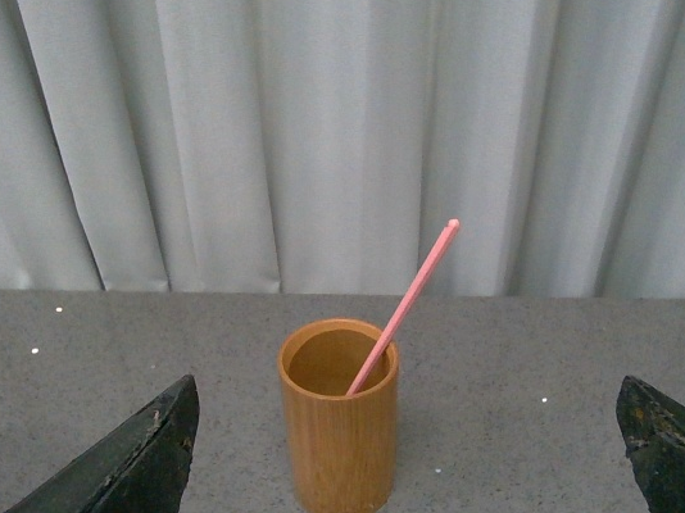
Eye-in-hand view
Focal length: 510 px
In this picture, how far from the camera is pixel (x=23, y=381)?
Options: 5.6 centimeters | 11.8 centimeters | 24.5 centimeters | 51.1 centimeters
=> 51.1 centimeters
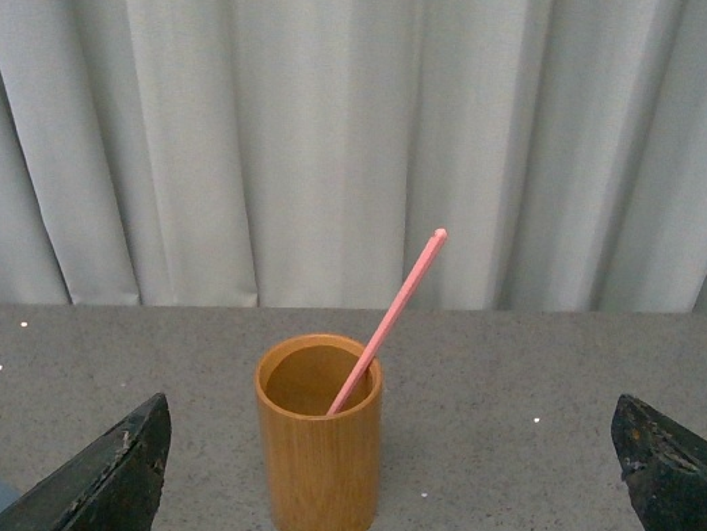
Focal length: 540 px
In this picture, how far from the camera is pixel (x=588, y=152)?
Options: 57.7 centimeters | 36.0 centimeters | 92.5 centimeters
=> 57.7 centimeters
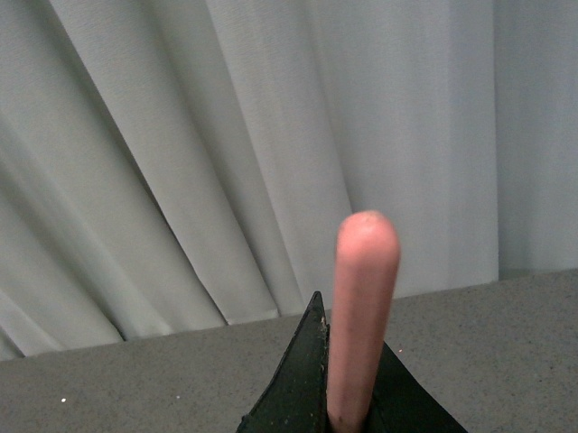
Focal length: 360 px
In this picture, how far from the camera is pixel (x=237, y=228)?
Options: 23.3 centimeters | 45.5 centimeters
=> 45.5 centimeters
